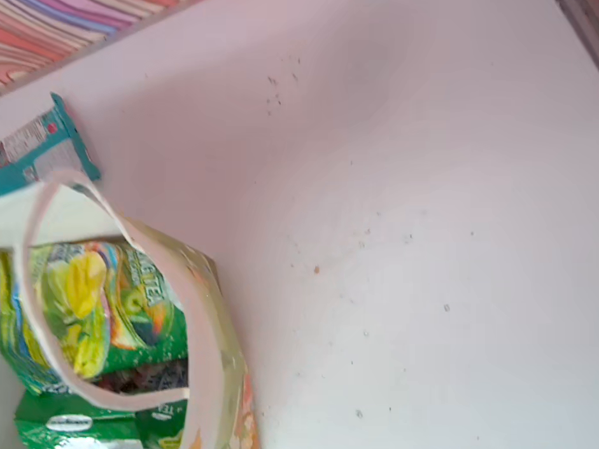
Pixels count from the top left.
How far is pixel (x=325, y=314) from me, looking through this camera? Measure in cm. Leave out the unit. 43.9
whether pixel (x=474, y=336) is farther from the viewer than pixel (x=177, y=81)
Yes or no? no
closer to camera: pixel (x=312, y=149) or pixel (x=556, y=342)? pixel (x=556, y=342)
Please estimate how far pixel (x=312, y=297) lies from pixel (x=325, y=314). Measure in cm. Leave out the unit. 2.1
